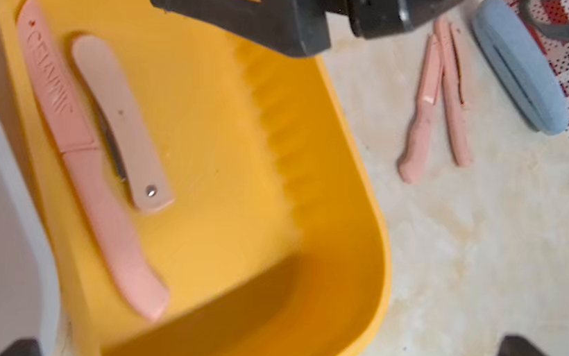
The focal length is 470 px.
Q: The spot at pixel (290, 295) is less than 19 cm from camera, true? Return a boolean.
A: False
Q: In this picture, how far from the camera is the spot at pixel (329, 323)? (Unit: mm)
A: About 261 mm
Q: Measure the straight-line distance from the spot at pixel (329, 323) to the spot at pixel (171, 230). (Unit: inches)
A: About 3.8 in
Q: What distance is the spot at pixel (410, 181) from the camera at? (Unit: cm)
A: About 38.7 cm
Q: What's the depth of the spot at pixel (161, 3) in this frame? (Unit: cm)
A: About 16.4 cm
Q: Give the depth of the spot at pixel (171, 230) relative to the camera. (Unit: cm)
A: About 26.1 cm
